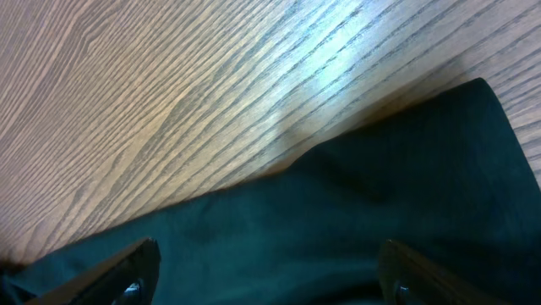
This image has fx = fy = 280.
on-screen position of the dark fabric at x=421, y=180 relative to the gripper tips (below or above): above
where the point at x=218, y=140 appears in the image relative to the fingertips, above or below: above
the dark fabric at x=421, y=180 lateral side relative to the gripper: right
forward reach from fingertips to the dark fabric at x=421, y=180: 0.07 m
